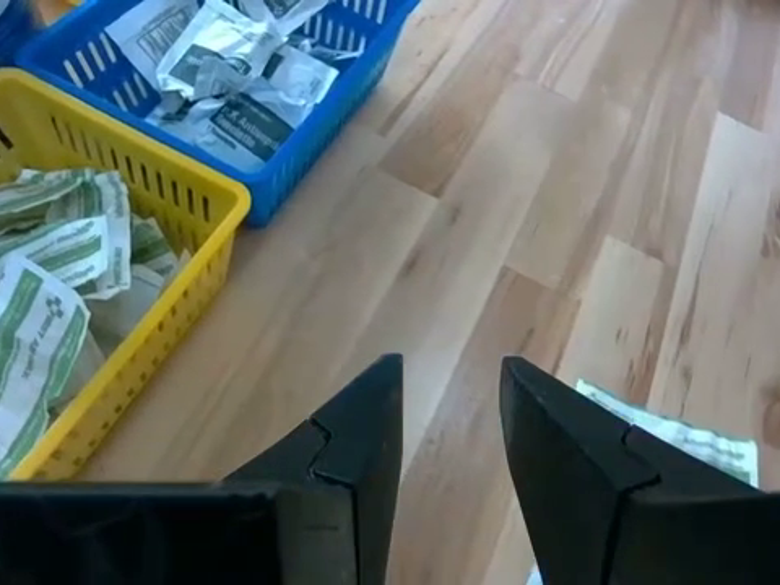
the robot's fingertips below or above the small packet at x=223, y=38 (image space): Below
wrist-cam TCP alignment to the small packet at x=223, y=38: Left: 97 millimetres and up: 85 millimetres
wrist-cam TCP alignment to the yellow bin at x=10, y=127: Left: 169 millimetres and up: 48 millimetres
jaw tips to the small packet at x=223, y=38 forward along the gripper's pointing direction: 171 millimetres
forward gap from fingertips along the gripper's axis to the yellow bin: 119 millimetres
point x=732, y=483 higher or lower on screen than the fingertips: Lower
